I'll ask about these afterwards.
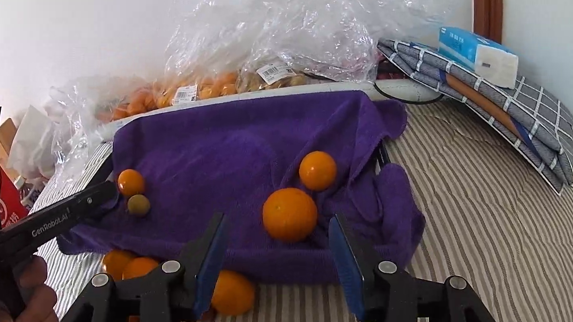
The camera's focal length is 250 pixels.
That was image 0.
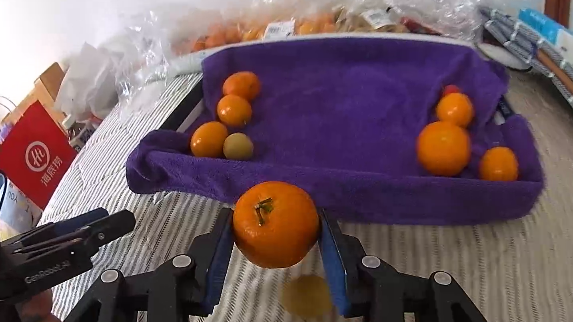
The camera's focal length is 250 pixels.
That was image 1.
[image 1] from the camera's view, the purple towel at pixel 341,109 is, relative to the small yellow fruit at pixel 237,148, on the right.
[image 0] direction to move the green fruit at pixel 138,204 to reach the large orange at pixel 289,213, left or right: right
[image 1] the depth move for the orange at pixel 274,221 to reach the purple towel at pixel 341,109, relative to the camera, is farther
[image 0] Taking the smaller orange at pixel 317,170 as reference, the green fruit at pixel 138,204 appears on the left side in the photo.
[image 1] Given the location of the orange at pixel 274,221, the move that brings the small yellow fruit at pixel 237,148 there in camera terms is 1.2 inches to the right, 1.3 inches down and 3.8 inches back.
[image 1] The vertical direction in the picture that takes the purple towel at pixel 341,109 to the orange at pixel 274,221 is down.
